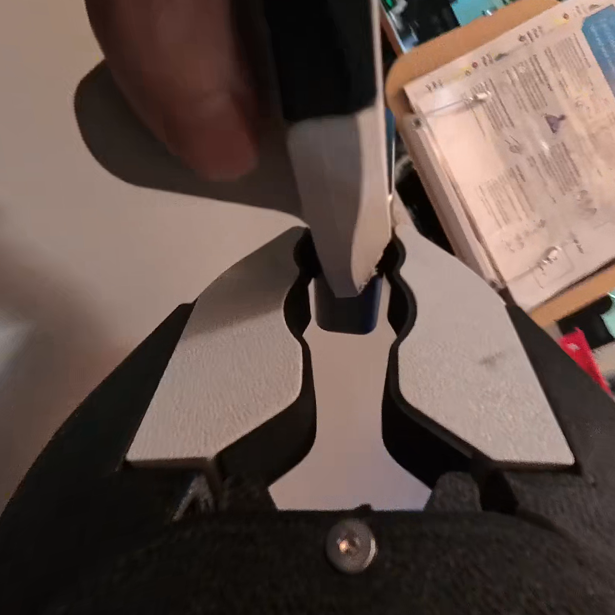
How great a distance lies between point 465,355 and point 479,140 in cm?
42.1

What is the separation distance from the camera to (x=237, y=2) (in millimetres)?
60

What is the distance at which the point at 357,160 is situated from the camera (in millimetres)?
67

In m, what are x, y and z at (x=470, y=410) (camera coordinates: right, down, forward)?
(0.028, 0.017, 0.070)

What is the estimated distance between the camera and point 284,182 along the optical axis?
0.262ft

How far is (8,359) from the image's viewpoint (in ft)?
0.501

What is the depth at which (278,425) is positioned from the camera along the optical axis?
7.3 cm

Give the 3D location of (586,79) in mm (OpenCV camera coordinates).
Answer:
(316, -257, 407)

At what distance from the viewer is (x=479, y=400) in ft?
0.236

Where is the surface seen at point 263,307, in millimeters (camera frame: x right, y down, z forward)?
(-9, -1, 95)

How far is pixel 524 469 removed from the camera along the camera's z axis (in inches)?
2.47

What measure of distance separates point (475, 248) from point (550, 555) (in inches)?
16.11

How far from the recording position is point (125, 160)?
0.272ft

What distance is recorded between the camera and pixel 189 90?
63 millimetres
